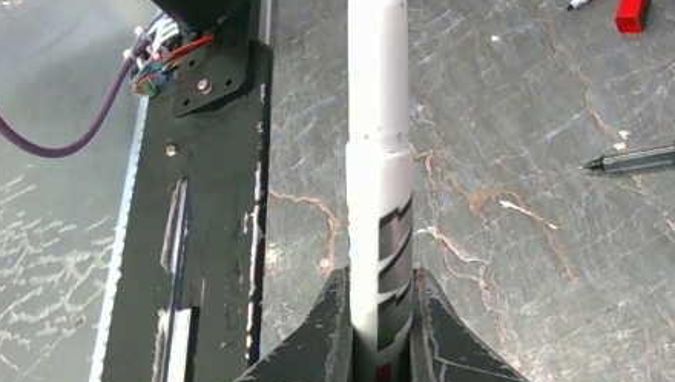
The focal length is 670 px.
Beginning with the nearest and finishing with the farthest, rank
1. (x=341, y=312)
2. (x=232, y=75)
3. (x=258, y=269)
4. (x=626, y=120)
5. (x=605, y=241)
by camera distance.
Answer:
(x=341, y=312)
(x=605, y=241)
(x=626, y=120)
(x=258, y=269)
(x=232, y=75)

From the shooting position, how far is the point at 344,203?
1.255ft

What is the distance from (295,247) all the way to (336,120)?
0.09m

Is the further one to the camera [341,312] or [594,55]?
[594,55]

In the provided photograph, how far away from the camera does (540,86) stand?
0.34 meters

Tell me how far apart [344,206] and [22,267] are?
11.57 inches

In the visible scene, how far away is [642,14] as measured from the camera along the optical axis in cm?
32.2

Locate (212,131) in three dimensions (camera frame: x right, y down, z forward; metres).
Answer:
(-0.088, -0.042, 0.482)

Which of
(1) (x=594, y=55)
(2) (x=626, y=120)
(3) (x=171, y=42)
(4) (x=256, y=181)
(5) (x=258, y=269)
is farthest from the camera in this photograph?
(3) (x=171, y=42)

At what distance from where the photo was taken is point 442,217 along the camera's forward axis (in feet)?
1.12

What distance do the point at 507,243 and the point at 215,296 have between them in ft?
0.60

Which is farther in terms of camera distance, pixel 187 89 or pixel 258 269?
pixel 187 89

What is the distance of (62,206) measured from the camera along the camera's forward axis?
1.781 feet

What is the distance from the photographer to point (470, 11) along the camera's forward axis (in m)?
0.40

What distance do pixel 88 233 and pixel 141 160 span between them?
6.7 centimetres

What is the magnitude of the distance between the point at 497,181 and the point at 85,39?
0.49 meters

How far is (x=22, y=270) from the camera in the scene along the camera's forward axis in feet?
1.74

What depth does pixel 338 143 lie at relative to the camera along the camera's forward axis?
1.344 ft

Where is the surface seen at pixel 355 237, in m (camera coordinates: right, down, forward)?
(0.003, 0.007, 0.100)

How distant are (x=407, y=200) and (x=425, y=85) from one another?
303 millimetres

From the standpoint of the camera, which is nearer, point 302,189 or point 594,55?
point 594,55

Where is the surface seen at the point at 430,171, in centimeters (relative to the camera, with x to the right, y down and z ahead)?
(5.1, -1.1, 35.9)

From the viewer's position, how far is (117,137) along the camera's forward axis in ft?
1.80
